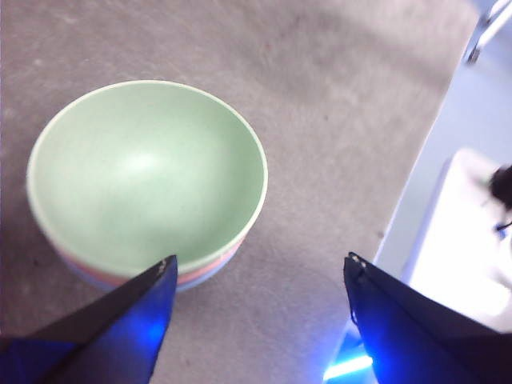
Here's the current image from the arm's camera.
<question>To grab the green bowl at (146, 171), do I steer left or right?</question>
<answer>left</answer>
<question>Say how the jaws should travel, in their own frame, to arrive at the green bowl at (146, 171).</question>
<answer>104 mm to the left, 25 mm down and 198 mm forward</answer>
